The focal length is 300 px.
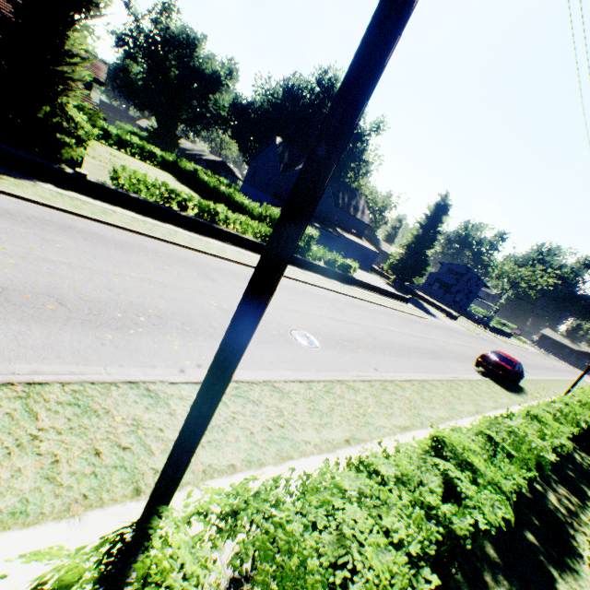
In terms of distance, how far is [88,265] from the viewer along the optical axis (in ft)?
25.8

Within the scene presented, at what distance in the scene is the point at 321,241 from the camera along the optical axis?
45969 mm

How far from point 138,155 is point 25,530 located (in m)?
47.1

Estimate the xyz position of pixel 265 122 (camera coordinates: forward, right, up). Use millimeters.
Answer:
(52625, -5180, 30835)

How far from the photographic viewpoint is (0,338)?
457cm

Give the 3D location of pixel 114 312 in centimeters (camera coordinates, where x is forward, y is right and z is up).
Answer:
(651, -398, -40)

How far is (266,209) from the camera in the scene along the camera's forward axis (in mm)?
27391

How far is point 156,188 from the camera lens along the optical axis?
50.3 feet

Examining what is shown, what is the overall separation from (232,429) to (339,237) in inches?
1595

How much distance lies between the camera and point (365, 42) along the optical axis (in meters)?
1.88

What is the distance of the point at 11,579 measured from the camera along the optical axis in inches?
95.4

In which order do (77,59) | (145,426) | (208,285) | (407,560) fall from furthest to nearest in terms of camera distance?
(77,59), (208,285), (145,426), (407,560)

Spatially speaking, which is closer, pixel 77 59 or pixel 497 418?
pixel 497 418

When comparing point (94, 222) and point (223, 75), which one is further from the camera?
point (223, 75)

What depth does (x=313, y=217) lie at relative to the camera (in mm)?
44312

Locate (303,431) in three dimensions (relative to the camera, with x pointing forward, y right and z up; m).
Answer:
(5.71, 0.17, -2.65)

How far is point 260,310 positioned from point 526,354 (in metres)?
59.6

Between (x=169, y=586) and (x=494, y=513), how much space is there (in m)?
3.62

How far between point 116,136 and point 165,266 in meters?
38.3

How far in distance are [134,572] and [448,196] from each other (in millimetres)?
51172

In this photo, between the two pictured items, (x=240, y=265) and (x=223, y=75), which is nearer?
(x=240, y=265)

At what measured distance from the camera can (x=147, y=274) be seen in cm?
905

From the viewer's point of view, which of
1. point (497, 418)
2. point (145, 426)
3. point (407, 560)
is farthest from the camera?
point (497, 418)
